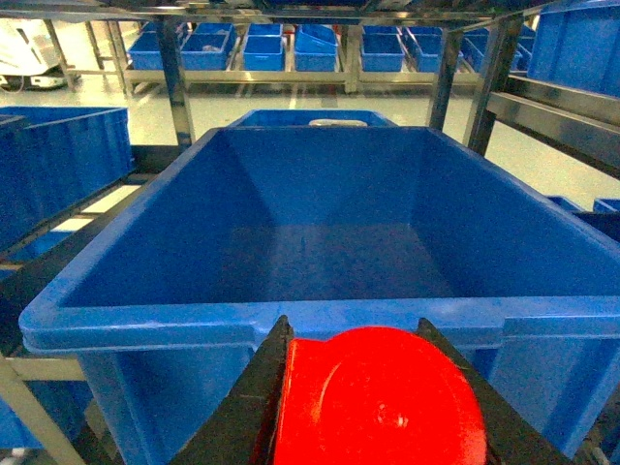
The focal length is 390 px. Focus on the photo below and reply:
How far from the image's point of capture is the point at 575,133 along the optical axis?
2.162ft

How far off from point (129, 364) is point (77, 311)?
36 millimetres

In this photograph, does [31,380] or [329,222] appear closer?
[31,380]

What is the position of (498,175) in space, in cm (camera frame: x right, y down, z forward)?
(17.7, -6.5, 38.2)

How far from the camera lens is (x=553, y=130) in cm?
72.6

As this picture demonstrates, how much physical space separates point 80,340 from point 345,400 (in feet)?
0.530

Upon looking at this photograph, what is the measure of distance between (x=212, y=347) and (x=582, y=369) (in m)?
0.200

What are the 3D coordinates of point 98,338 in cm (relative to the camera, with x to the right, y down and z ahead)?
(-10.0, 4.4, 17.7)

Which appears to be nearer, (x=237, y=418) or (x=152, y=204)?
(x=237, y=418)

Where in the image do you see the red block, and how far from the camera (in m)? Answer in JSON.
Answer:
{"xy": [379, 397], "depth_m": 0.061}

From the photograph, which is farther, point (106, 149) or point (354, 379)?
point (106, 149)

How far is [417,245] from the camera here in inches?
23.87

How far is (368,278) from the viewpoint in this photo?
53.2 centimetres

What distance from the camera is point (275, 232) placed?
25.05 inches

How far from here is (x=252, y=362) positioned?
7.8cm

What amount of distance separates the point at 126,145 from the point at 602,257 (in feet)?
3.260

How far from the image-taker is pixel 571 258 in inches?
10.72

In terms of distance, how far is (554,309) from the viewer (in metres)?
0.186
